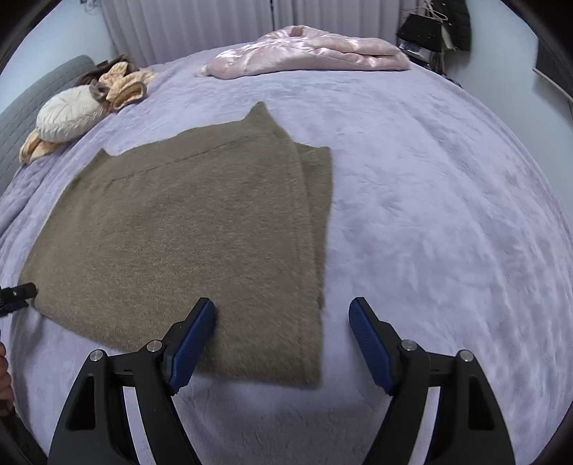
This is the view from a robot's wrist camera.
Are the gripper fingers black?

Yes, they are black.

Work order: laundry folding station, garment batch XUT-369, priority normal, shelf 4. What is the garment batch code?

XUT-369

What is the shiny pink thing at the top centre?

A crumpled satin-like cloth

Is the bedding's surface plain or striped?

Plain

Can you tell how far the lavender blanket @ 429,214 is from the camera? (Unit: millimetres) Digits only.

167

